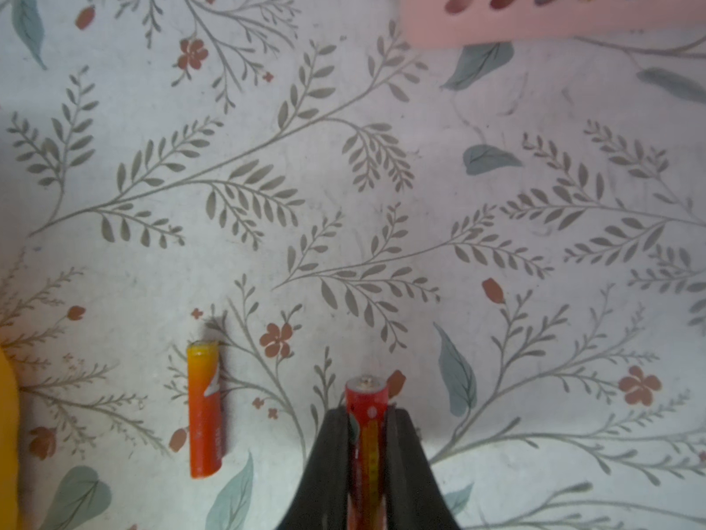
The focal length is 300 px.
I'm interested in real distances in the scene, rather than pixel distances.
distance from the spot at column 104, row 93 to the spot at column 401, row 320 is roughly 15.0 centimeters
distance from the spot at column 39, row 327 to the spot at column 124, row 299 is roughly 3.5 centimeters
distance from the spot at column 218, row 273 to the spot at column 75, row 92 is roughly 9.4 centimeters
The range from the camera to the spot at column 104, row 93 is 12.6 centimeters.
